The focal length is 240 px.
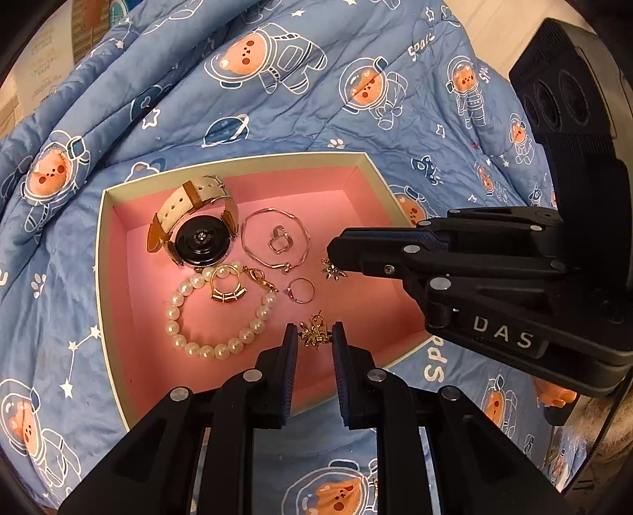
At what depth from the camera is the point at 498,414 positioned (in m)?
0.176

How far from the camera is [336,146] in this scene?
241mm

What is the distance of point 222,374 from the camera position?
127mm

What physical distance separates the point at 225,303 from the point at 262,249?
4.7cm

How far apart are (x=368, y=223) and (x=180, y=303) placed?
157 millimetres

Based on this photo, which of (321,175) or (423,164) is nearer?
(321,175)

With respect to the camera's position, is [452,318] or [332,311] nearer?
[452,318]

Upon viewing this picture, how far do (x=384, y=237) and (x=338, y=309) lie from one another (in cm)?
7.6

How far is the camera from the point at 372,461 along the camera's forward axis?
0.126 metres

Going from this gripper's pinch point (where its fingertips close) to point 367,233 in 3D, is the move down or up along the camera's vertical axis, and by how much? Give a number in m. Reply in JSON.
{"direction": "up", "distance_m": 0.052}

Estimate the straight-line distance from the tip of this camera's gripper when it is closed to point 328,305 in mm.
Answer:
40

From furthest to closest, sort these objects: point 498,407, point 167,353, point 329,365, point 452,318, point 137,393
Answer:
point 498,407
point 329,365
point 167,353
point 137,393
point 452,318

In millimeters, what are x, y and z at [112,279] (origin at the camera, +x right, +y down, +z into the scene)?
(-114, 7, 100)

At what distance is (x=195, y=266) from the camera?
0.144 metres

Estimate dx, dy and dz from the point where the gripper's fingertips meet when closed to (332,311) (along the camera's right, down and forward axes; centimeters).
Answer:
(1.2, -0.4, 3.8)

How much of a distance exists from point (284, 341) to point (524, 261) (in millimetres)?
101

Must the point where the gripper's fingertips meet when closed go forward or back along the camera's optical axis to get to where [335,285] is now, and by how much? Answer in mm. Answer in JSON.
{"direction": "forward", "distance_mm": 47}

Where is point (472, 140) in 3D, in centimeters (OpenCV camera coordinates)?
(28.5, -22.9, 32.8)

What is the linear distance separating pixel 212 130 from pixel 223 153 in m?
0.032

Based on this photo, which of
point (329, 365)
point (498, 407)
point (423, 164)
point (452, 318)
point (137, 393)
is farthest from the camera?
point (423, 164)

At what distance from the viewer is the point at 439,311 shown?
0.066 meters

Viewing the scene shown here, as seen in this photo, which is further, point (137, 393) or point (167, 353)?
point (167, 353)

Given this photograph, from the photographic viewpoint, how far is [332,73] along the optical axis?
195 millimetres

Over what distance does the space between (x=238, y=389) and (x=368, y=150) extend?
0.895 ft

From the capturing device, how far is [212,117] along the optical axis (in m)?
0.180

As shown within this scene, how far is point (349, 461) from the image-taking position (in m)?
0.123

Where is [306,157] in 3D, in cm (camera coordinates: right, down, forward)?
(-0.7, -7.9, 16.2)
